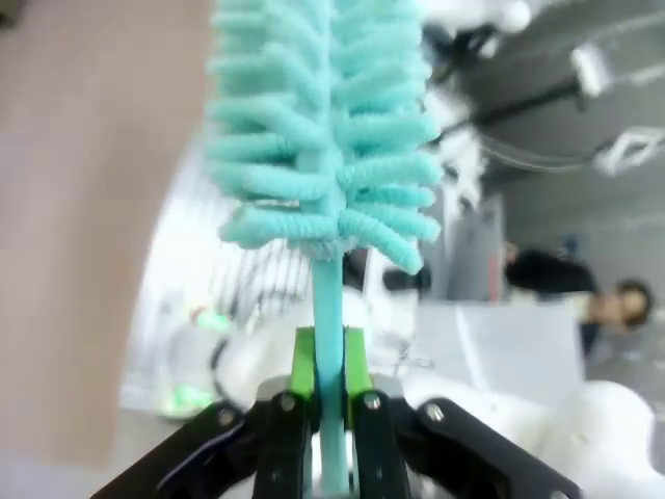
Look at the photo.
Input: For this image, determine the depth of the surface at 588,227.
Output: The surface at 588,227 sits about 85.5 in away.
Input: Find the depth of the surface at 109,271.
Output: 18.6 in or so.
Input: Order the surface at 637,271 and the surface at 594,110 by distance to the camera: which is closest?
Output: The surface at 637,271 is nearer.
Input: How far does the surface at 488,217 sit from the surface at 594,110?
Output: That's roughly 87.4 in.
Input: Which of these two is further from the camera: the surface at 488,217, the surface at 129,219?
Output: The surface at 488,217 is further.
